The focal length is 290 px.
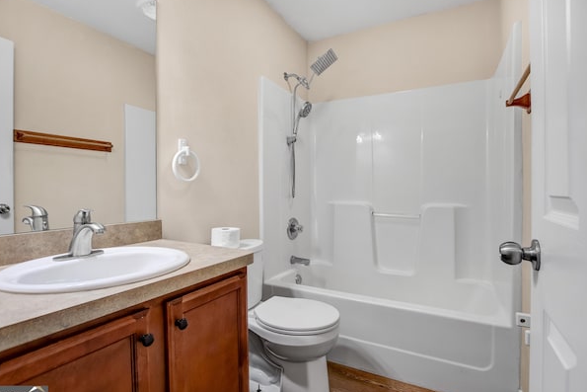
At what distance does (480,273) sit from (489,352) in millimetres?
751

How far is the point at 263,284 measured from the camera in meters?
2.05

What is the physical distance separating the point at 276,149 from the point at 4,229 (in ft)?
5.28

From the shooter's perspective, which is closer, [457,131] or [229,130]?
[229,130]

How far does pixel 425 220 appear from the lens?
2.25 m

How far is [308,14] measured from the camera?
7.65ft

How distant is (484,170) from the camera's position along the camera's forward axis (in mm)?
2096

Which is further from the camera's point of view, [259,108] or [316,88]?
[316,88]

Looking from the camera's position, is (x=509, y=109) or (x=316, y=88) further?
(x=316, y=88)

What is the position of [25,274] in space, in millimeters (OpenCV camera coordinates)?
(-739, 218, 816)

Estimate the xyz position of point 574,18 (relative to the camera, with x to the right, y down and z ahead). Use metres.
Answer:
(0.44, -0.28, 0.44)

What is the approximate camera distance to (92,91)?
1215 millimetres

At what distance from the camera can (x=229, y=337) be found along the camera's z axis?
1.01 metres

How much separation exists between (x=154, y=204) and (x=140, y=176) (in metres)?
0.15

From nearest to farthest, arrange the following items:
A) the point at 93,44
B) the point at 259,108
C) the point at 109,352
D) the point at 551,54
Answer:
the point at 551,54 < the point at 109,352 < the point at 93,44 < the point at 259,108

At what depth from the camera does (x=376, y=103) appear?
8.05 feet

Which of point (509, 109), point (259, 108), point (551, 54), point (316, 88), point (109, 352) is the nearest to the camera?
point (551, 54)

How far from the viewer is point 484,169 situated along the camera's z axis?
2.10 metres

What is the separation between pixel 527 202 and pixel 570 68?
118 centimetres

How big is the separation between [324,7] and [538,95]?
6.76 feet

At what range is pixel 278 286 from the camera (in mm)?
1997

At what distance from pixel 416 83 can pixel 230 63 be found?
150cm

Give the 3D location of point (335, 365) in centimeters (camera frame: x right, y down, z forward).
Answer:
(27, 109, 186)
